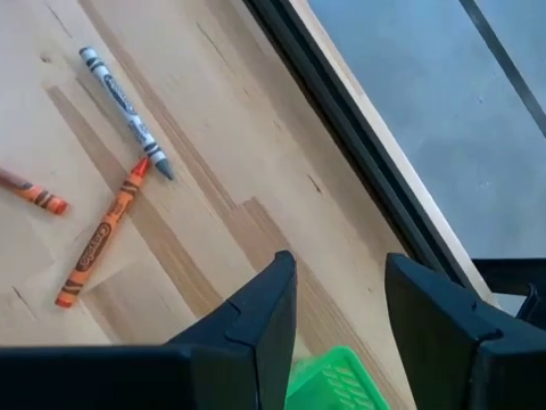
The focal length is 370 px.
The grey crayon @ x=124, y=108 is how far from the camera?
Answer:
Roughly 9.0 in from the viewpoint.
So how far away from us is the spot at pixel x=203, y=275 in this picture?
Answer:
It's about 9.0 in away.
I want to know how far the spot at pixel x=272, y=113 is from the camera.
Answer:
10.1 in from the camera.
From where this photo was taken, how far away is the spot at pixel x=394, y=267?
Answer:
Estimated at 3.7 in.
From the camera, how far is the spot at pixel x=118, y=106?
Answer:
I'd estimate 9.1 in.
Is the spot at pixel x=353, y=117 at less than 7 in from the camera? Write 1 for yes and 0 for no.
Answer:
0
